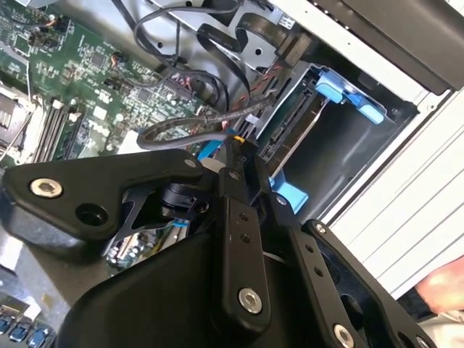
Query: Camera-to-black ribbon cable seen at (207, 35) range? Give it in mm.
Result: 178
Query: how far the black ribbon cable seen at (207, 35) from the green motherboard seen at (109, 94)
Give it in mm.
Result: 189
